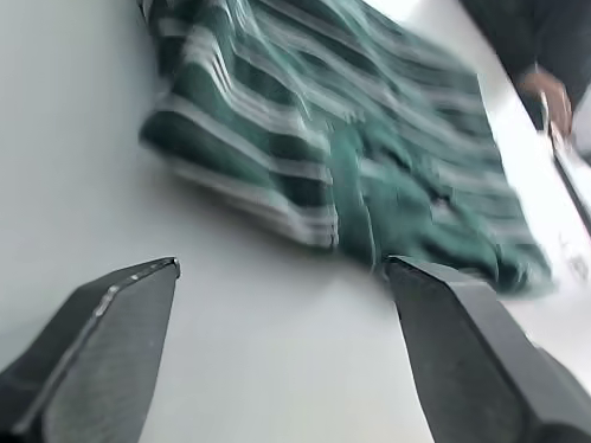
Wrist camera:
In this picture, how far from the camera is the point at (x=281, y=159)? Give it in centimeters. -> about 14.3 centimeters
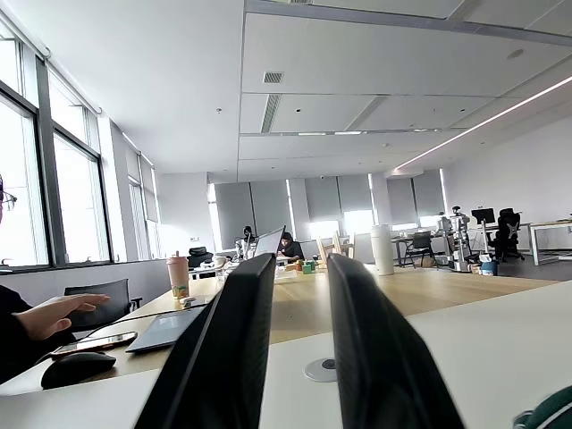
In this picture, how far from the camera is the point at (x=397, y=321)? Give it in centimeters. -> about 6.2 centimeters
